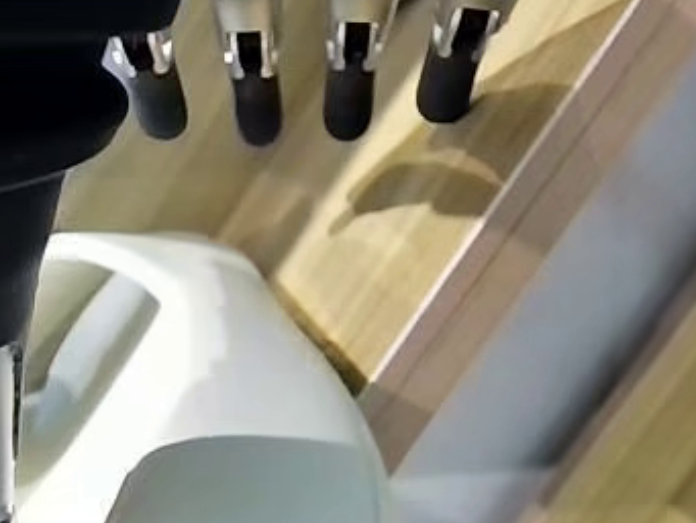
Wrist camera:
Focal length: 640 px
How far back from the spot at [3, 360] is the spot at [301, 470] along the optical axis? 3.8 centimetres
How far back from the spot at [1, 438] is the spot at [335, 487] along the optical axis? 3.2 centimetres
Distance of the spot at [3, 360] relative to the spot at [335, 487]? 5.8 centimetres
